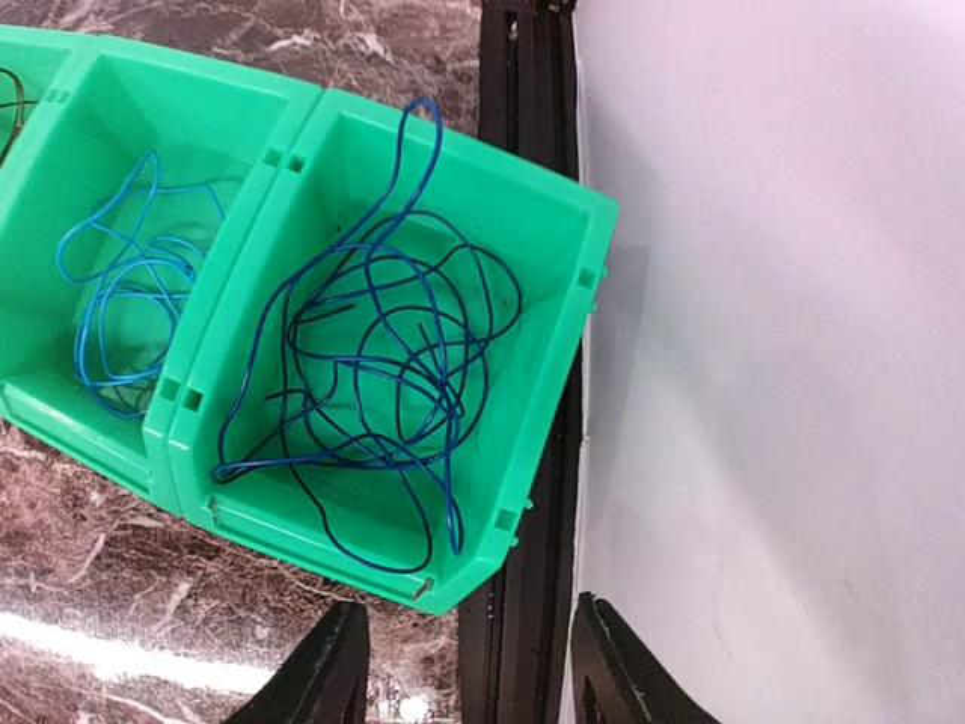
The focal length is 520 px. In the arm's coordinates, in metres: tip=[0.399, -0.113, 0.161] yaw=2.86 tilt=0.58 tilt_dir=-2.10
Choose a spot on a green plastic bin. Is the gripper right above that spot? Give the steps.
Green plastic bin: pixel (219, 121)
Spot straight below the gripper: (421, 507)
Error right in the picture: about -0.099 m
Error up in the picture: about 0.174 m
Picture right, in the arm's axes = (cos(yaw), sin(yaw)) = (cos(2.86), sin(2.86)) = (-0.961, 0.278)
Picture up, in the arm's axes = (-sin(yaw), cos(yaw)) = (-0.278, -0.961)
Move = error right * picture right + error up * picture up = -0.099 * (-0.961, 0.278) + 0.174 * (-0.278, -0.961) = (0.047, -0.195) m
New position = tip + move = (0.399, -0.113) + (0.047, -0.195) = (0.446, -0.308) m
Distance to move = sqrt(0.047^2 + (-0.195)^2) = 0.201 m
Lined up (within 0.02 m)? 0.201 >= 0.02, so no
